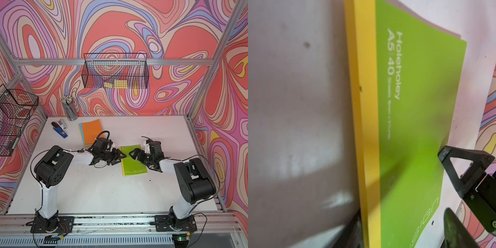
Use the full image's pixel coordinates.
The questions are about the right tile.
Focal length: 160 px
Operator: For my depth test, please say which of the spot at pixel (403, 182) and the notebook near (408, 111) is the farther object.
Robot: spot at pixel (403, 182)
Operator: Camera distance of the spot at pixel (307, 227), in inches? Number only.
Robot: 2.8
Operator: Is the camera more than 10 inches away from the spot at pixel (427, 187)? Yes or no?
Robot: No
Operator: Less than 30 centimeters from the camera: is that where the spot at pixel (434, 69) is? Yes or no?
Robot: Yes
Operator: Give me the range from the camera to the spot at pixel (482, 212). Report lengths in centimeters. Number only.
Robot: 16.2
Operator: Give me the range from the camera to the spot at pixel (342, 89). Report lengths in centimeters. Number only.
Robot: 6.6
